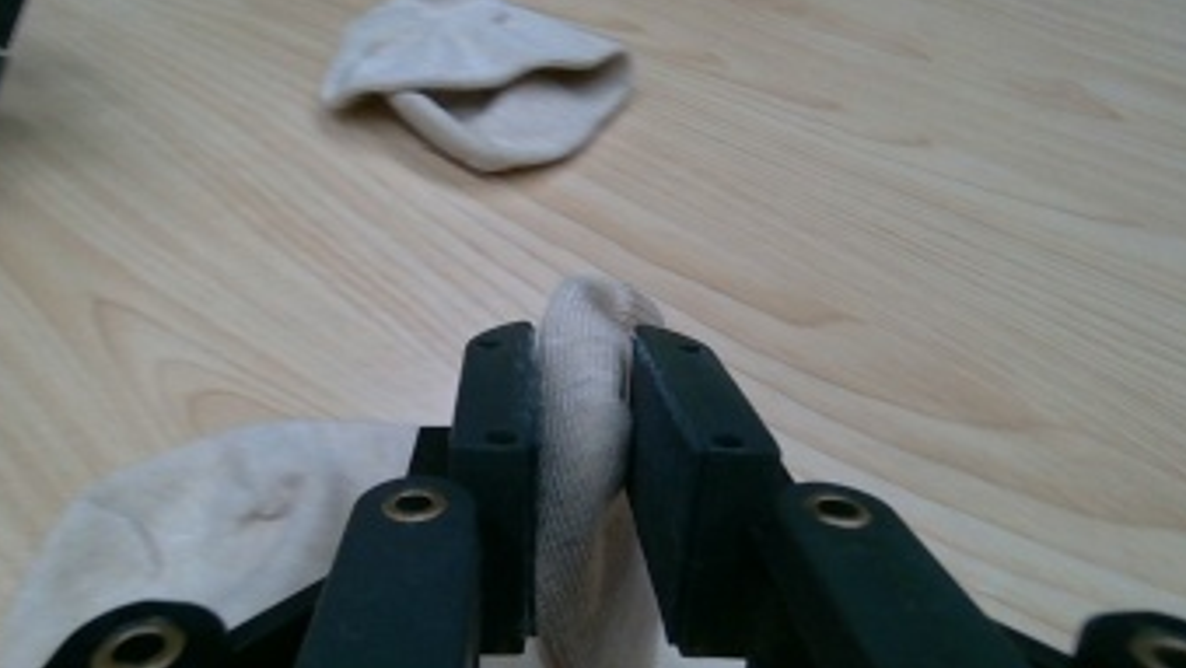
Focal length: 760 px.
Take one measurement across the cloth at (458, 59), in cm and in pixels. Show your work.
Actual span ≈ 9.6 cm
Edges: (359, 18), (607, 122)
Apparent span = √((607 − 359)² + (122 − 18)²) = 269 px
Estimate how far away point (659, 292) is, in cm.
20.6
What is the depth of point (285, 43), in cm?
29.1
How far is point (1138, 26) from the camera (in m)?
0.313
